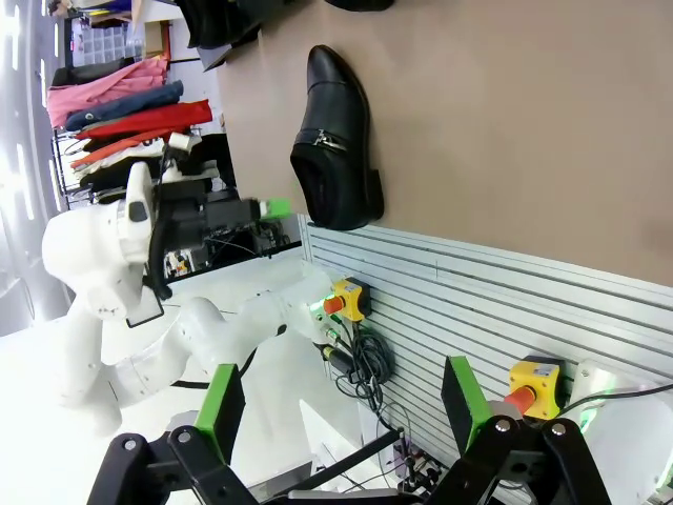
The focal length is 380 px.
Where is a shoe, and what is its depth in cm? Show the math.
Pixel: (340, 183)
Endpoints: (294, 144), (368, 132)
Size in the image = sqrt((368 - 294)^2 + (144 - 132)^2) = 75 px
True size ≈ 10.2 cm
Depth = focal length * true size / size in the image = 380 * 10.2 / 75 = 51.7 cm
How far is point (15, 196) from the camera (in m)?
3.412
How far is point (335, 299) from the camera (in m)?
0.870
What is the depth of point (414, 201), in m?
0.480
